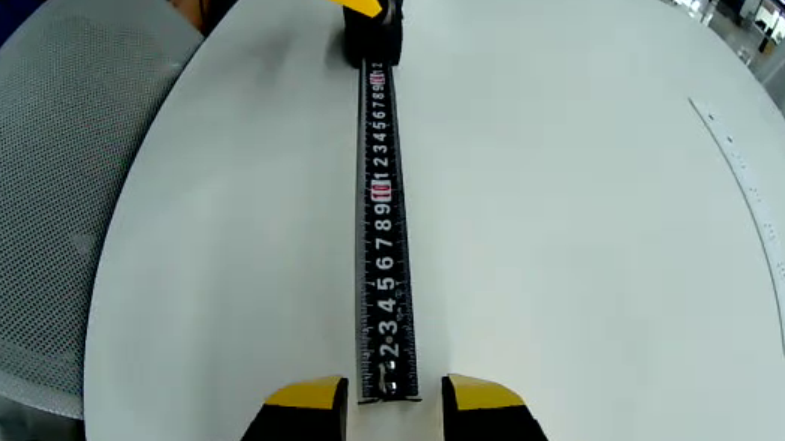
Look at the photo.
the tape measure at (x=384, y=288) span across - 2.3cm
